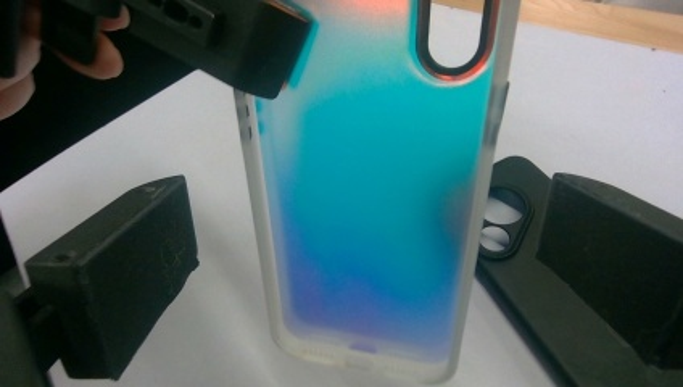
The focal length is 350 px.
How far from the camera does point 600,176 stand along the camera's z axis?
0.231 metres

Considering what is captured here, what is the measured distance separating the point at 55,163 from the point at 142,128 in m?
0.098

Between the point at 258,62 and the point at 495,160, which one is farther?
the point at 495,160

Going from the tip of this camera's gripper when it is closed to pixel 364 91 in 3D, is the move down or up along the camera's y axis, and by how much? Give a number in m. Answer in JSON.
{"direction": "up", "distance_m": 0.034}

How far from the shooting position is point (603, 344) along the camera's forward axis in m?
0.167

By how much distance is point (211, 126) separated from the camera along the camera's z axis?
36.0 cm

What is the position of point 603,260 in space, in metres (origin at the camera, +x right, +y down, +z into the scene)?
(0.056, 0.014, 0.074)

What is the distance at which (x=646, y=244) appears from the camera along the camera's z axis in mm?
66

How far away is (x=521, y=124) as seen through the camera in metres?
0.274

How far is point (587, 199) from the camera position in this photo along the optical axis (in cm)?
7.6

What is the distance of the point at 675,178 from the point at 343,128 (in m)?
0.243

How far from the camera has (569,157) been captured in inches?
9.71

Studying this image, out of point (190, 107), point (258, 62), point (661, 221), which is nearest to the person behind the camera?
point (661, 221)

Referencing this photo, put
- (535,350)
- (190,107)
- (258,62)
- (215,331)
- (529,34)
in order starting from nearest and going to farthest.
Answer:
(258,62) < (535,350) < (215,331) < (529,34) < (190,107)

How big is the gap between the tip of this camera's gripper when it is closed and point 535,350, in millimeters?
135

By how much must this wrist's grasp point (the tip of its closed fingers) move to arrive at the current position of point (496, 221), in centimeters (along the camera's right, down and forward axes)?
(9.3, 1.2, 11.6)

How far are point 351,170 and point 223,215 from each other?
204 millimetres

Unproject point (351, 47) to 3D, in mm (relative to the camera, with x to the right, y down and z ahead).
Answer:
(3, -38, 92)

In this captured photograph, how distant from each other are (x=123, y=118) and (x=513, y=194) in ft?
1.365

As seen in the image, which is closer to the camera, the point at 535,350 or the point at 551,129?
the point at 535,350

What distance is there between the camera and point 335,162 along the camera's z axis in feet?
0.340

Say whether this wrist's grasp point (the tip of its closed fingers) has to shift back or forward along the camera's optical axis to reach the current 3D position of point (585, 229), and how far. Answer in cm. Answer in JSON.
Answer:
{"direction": "back", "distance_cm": 3.6}

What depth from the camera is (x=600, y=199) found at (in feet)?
0.244

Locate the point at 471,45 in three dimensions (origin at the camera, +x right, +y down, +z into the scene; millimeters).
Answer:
(132, -149, 354)

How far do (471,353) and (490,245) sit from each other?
0.208 feet

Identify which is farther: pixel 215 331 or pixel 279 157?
pixel 215 331

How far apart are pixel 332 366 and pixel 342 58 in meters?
0.168
